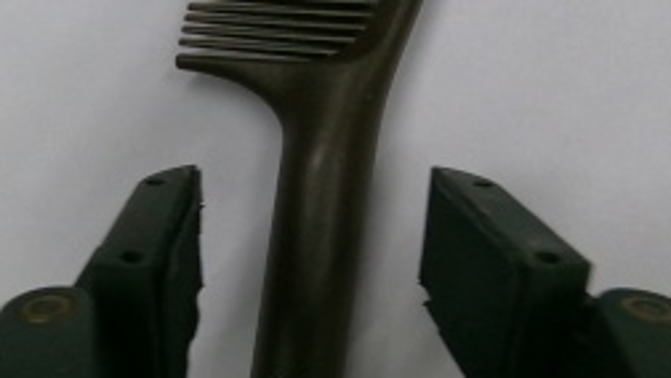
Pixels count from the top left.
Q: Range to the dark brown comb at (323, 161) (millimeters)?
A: 116 mm.
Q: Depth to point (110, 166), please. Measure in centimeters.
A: 13.2 cm.
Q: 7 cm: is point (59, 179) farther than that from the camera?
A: Yes.
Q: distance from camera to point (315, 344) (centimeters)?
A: 11.2 cm.
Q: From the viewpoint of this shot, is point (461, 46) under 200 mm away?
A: Yes.
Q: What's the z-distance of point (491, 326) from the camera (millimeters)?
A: 79 mm.
